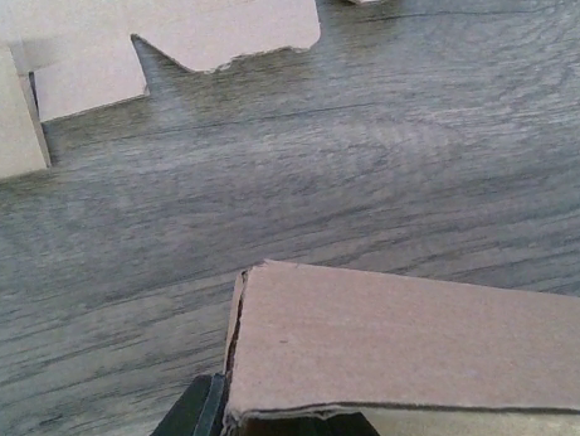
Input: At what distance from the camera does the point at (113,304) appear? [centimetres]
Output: I'd say 18.7 centimetres.
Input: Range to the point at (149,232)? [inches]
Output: The depth is 7.7 inches.
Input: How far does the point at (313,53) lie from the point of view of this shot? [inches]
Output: Somewhere near 9.1 inches.
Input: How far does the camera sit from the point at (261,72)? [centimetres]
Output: Its depth is about 22.5 centimetres.
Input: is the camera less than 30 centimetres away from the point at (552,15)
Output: yep
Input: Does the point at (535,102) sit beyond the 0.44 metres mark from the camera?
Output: nope
